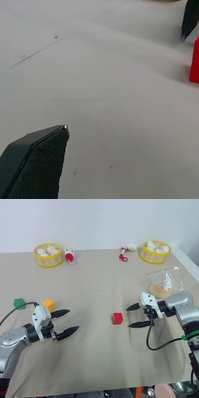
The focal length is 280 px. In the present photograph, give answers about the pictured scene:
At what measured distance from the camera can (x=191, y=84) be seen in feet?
0.82

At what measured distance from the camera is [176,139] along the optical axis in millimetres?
193

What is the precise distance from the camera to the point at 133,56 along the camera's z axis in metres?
0.29

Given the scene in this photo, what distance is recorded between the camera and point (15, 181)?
0.219 ft

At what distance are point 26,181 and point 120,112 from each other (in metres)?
0.16

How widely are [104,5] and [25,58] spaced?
7.26 inches

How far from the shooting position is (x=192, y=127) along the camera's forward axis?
202 mm

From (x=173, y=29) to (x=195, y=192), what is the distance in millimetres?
244

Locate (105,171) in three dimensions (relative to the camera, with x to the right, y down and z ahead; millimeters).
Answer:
(4, 44, 170)

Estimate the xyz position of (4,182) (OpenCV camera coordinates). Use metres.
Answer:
(-0.022, 0.019, 0.067)

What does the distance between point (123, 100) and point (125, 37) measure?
125 mm

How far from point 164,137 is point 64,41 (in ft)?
0.60

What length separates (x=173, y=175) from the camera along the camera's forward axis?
166 millimetres

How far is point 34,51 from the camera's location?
0.32m

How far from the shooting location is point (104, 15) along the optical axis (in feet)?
1.31

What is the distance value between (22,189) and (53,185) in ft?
0.06

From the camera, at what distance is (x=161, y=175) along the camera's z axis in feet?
0.54

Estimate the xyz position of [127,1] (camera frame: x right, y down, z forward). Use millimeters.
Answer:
(45, -152, 447)
